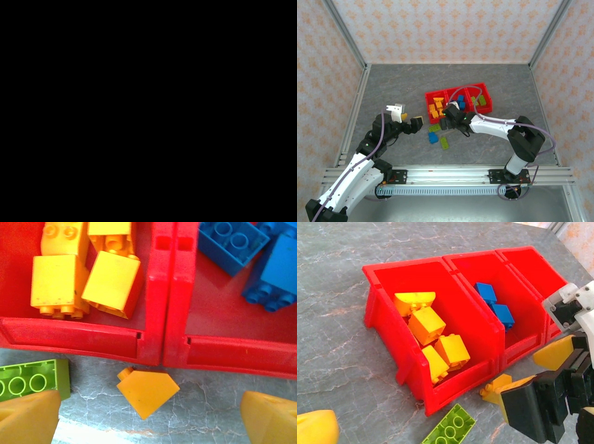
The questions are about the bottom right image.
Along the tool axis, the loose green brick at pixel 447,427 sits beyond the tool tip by 13 cm.
